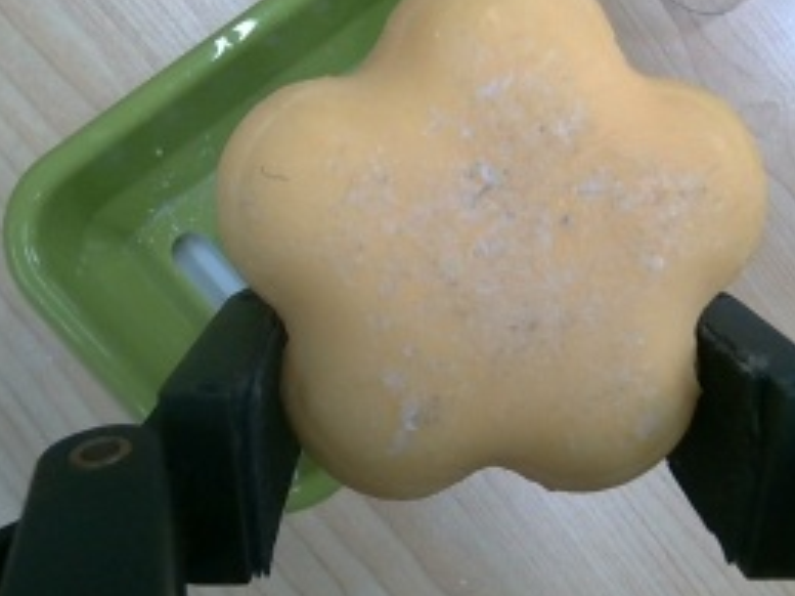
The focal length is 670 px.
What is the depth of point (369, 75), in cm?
7.3
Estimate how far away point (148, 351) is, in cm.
14.3
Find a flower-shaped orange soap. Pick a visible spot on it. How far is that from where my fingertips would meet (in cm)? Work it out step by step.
Where the fingertips would meet: at (490, 345), depth ≈ 11.2 cm
Flower-shaped orange soap: at (495, 222), depth ≈ 7.1 cm
Forward = object depth - fingertip depth = 7.1 - 11.2 = -4.1 cm
Right of the fingertips ≈ -0.3 cm
Down from the fingertips ≈ -1.5 cm
Distance = √(forward² + right² + down²) = √((-4.1)² + (-0.3)² + (-1.5)²) = 4.4 cm
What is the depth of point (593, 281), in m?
0.074
